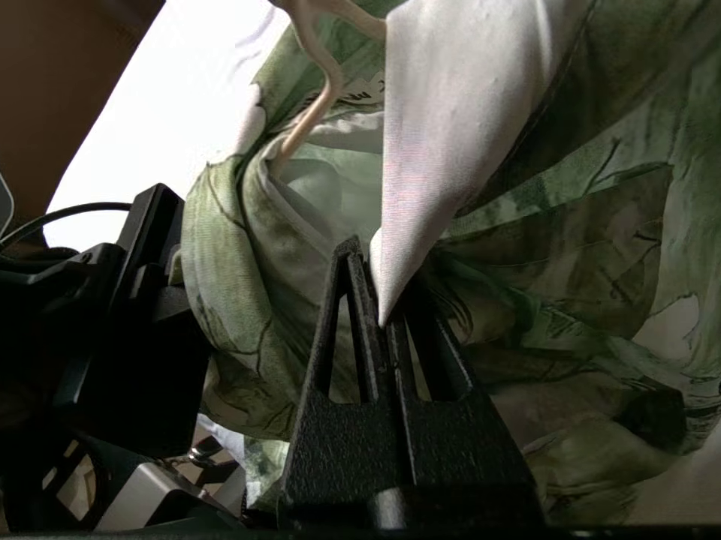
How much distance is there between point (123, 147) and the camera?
700 mm

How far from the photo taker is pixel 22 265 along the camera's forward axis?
0.190 m

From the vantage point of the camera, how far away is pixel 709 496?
0.364m

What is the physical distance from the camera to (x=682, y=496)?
370mm

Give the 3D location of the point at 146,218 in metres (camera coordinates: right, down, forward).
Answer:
(-0.096, -0.023, 0.212)

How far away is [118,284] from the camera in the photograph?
0.619 ft

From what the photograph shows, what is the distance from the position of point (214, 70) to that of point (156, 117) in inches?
4.35

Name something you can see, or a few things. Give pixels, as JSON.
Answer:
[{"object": "hanger", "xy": [325, 98]}]

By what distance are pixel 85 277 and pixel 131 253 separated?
0.79 inches

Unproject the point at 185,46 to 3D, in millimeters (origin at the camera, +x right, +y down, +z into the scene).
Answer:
(-262, -336, 709)

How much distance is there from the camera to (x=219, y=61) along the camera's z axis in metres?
0.675

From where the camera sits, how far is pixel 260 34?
658 millimetres

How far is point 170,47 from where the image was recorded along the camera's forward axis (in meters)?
0.721
